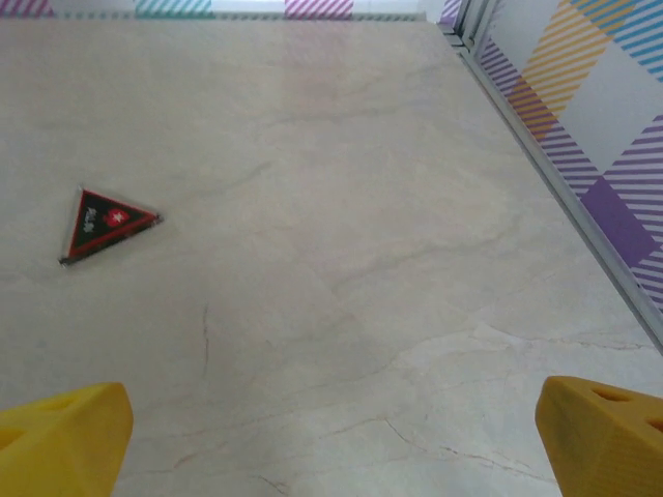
depth order the point at (484, 339) vs the point at (338, 468) - farther: point at (484, 339)
depth order the point at (516, 471) vs the point at (57, 211) - farther: point at (57, 211)
depth order the point at (344, 51) vs the point at (532, 456) - farther: point at (344, 51)
depth at the point at (632, 378) (centimeters): 25.8
distance the point at (57, 211) to the point at (516, 471) (centimeters): 33.7
